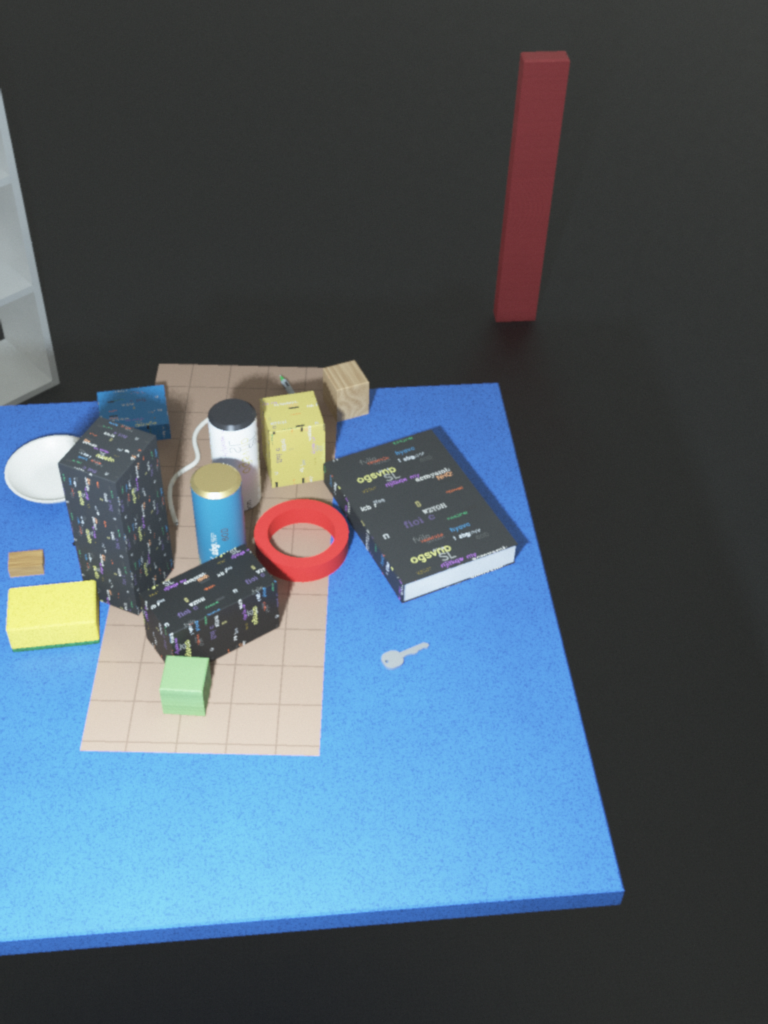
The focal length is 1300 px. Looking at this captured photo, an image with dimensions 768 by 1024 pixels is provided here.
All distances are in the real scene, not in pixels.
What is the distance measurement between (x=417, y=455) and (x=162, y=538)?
0.325m

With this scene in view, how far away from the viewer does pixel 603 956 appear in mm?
2035

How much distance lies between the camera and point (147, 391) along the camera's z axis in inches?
62.98

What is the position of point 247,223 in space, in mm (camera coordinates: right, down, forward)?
(-362, -765, 3433)

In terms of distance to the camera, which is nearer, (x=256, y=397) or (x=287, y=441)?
(x=287, y=441)

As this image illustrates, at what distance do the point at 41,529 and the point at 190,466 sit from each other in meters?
0.189

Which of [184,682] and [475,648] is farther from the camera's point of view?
[475,648]

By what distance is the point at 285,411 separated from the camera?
148.6 centimetres

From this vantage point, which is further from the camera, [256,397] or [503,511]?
[256,397]

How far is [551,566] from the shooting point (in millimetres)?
2607

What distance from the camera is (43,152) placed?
11.995 ft

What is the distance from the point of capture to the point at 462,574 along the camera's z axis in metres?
1.423

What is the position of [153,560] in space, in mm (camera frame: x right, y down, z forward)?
(-245, 52, 1375)

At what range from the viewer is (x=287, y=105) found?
12.712 feet

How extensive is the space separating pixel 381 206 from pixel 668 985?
2.211 metres

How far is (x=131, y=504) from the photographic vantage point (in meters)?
1.287
